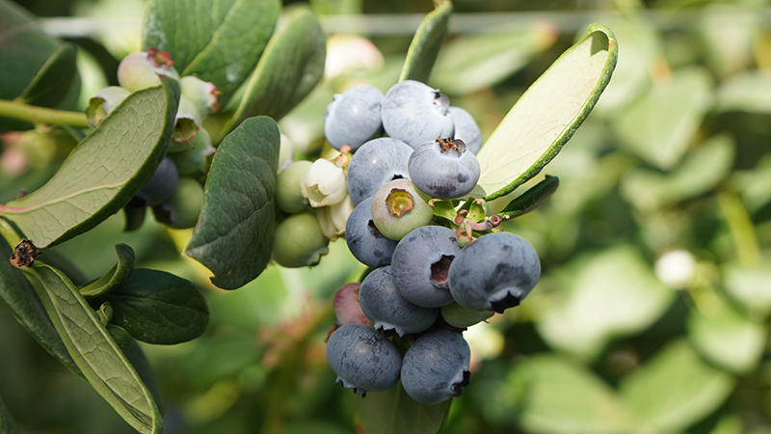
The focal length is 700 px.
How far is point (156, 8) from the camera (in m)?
0.157
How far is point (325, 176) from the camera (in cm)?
13.4
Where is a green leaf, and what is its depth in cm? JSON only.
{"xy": [546, 115], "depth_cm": 12.9}
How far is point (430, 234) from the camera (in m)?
0.119
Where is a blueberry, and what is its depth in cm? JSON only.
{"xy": [492, 273], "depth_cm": 11.0}
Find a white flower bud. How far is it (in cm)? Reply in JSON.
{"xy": [324, 183], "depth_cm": 13.3}
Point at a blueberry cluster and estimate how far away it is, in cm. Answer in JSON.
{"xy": [417, 242], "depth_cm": 11.7}
